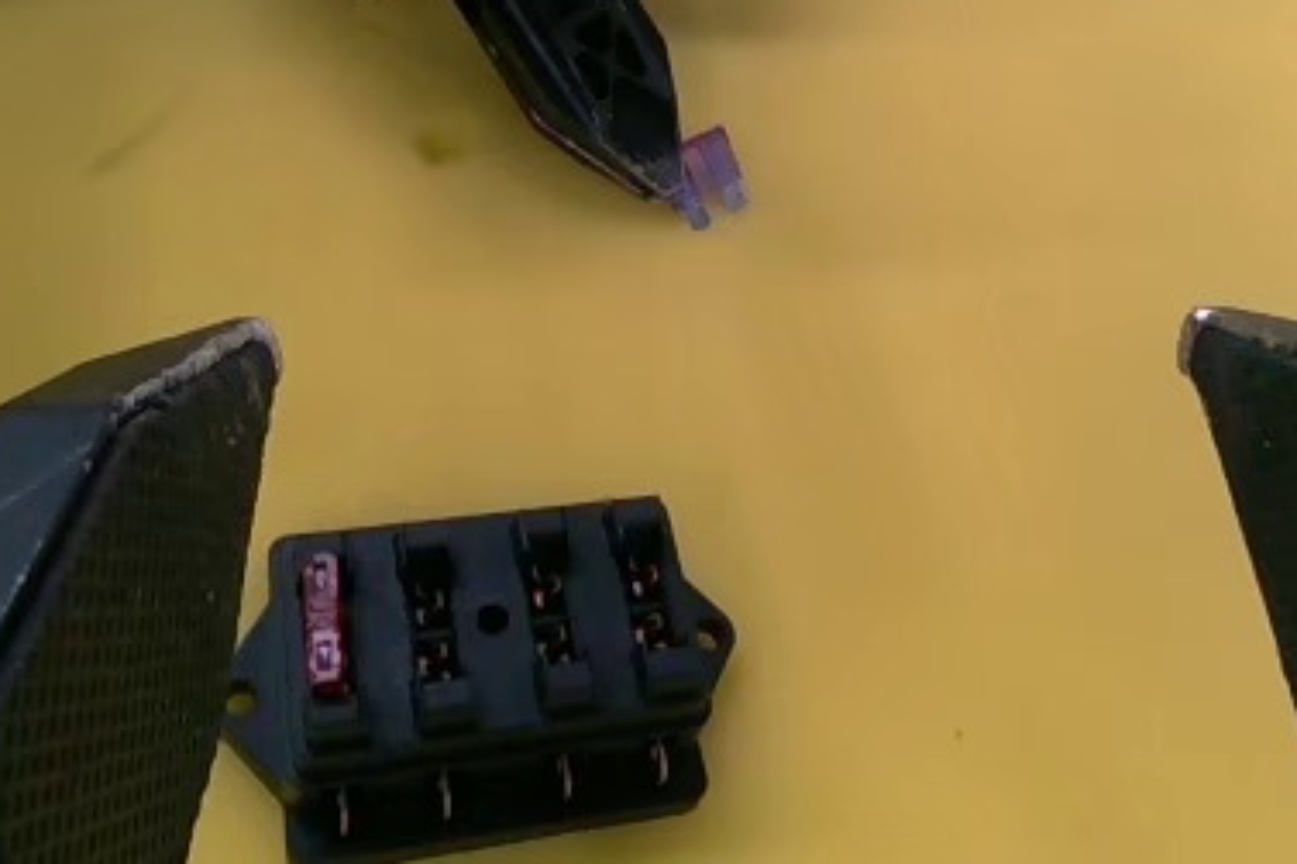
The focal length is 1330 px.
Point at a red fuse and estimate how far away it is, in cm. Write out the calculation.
Location: (321, 576)
Edge pixels: (320, 555), (326, 696)
Size in pixels = sqrt((326 - 320)^2 + (696 - 555)^2) = 141 px
Physical size: about 2.1 cm
Depth = focal length * physical size / size in pixels = 1330 * 2.1 / 141 = 19.8 cm
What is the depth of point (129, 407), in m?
0.077
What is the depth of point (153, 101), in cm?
27.9
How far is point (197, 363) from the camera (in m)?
0.088
